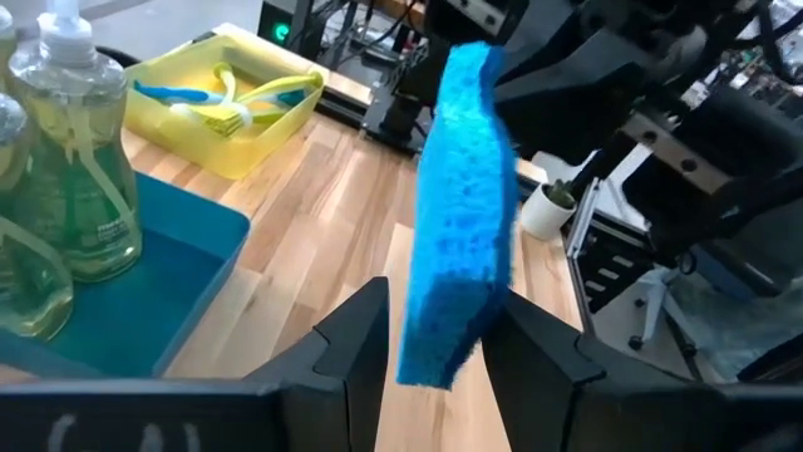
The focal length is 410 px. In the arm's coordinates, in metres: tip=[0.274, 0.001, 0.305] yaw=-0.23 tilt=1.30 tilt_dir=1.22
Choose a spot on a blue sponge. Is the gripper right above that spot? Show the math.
Blue sponge: pixel (463, 215)
Spot straight below the gripper: (441, 300)
Gap right in the picture ≈ -0.011 m (as if seen from straight overhead; perspective puts the point's pixel right of the landing spot)
Gap up in the picture ≈ -0.007 m (as if seen from straight overhead; perspective puts the point's pixel above the landing spot)
Picture right, in the arm's axes = (cos(yaw), sin(yaw)) = (cos(-0.23), sin(-0.23)) = (0.974, -0.228)
Picture up, in the arm's axes = (-sin(yaw), cos(yaw)) = (0.228, 0.974)
Move = gap right × picture right + gap up × picture up = -0.011 × (0.974, -0.228) + (-0.007) × (0.228, 0.974) = (-0.012, -0.004) m
Target = tip + move = (0.274, 0.001) + (-0.012, -0.004) = (0.262, -0.003) m
Length of the move = √((-0.012)² + (-0.004)²) = 0.013 m
Lined up (within 0.02 m)? 0.013 < 0.02, so yes
